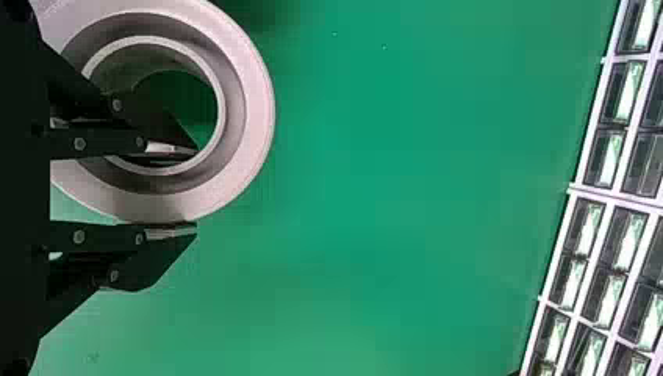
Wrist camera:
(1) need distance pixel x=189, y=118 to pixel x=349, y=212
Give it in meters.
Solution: That's roughly 0.142 m.
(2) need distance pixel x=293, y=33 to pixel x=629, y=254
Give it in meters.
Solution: That's roughly 0.451 m.
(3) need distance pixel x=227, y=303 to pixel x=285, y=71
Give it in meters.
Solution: That's roughly 0.173 m.
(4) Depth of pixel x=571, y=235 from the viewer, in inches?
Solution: About 17.6 in.
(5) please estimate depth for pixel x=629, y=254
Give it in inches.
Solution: Approximately 15.5 in.
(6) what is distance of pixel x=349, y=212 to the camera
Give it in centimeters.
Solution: 28.5 cm.
